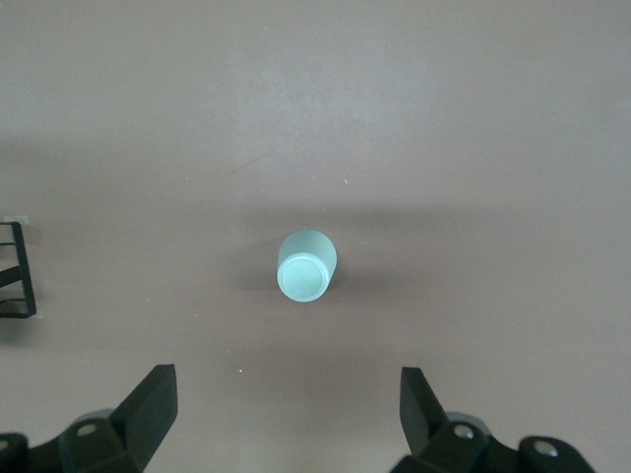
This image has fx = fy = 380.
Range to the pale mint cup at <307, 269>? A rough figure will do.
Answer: About 0.41 m
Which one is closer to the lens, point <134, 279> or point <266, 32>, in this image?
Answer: Point <266, 32>
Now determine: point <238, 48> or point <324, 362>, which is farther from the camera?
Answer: Point <324, 362>
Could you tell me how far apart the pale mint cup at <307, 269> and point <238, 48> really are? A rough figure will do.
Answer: About 0.27 m
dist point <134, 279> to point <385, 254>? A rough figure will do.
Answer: About 0.33 m
